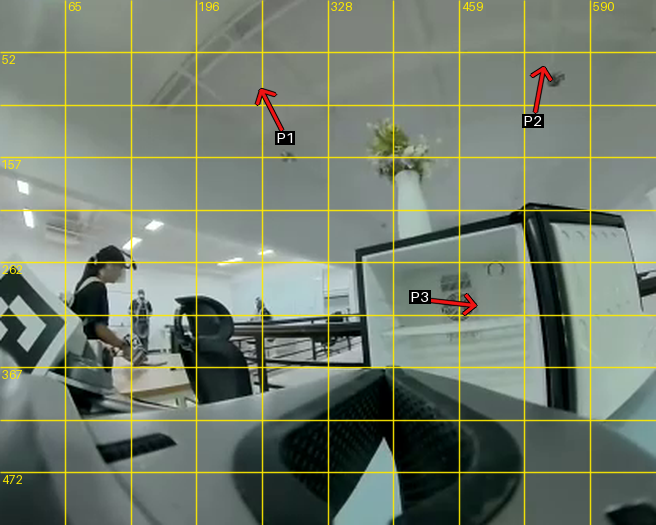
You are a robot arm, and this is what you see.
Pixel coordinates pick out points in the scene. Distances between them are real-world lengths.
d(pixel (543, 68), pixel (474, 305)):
304 centimeters
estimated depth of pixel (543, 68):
142 centimeters
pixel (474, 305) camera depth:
56 centimeters
